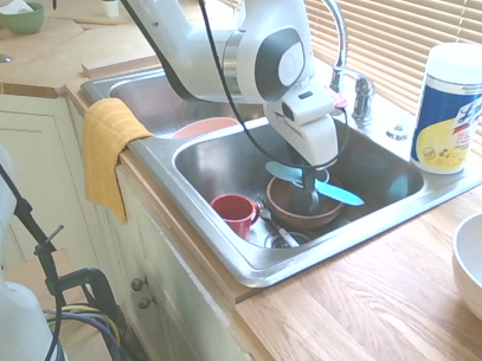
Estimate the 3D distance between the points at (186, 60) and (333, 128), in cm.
22.4
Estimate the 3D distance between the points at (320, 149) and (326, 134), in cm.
2.4
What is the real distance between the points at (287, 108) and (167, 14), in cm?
20.4
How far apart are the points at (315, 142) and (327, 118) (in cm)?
3.9
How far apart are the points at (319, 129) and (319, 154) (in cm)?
3.7
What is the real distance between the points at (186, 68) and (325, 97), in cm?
19.8
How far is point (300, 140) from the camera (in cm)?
72.2
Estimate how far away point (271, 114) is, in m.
0.806
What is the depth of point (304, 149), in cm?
71.9
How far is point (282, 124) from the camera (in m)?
0.774
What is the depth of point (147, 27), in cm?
56.3
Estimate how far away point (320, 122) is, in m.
0.675
